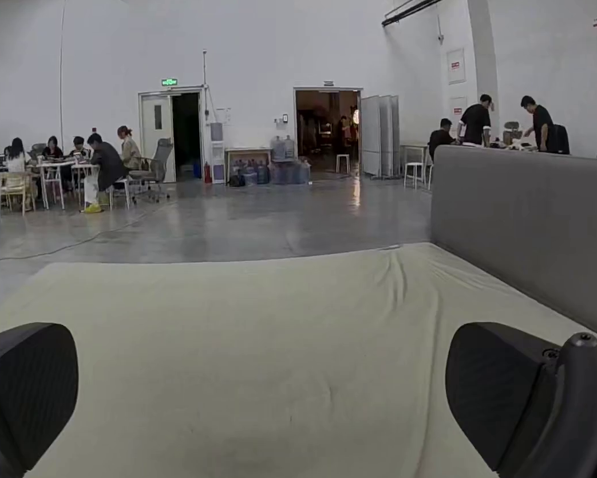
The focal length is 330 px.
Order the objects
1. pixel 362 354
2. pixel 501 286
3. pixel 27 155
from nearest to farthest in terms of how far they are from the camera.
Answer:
pixel 362 354 < pixel 501 286 < pixel 27 155

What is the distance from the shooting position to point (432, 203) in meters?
1.637

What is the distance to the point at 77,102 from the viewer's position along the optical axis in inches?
227.41

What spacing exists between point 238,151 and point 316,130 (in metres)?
2.473

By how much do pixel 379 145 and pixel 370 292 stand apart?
20.410 ft

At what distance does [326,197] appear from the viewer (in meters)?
5.531

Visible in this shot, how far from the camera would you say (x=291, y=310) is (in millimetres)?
1128

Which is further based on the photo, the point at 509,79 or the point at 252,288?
the point at 509,79

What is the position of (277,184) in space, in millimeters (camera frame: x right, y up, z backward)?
(-436, 1131, -6698)

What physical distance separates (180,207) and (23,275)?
294.8 cm

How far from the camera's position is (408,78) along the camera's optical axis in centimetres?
745.5

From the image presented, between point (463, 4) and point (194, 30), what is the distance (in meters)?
6.766

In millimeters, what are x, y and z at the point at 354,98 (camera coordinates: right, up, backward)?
(1527, 3583, -7905)

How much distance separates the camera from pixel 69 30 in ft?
16.823

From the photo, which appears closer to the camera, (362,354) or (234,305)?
(362,354)

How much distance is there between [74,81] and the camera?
5.587 m

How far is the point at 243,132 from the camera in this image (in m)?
6.939

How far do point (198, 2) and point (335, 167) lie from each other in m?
5.332

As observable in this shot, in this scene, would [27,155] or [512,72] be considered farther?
[512,72]

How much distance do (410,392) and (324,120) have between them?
7.982m

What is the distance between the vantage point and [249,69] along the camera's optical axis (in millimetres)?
6516

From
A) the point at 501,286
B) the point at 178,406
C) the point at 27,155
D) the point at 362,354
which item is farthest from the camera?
the point at 27,155

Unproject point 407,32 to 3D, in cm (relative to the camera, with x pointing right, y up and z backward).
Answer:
(304.0, 518.7, -706.9)
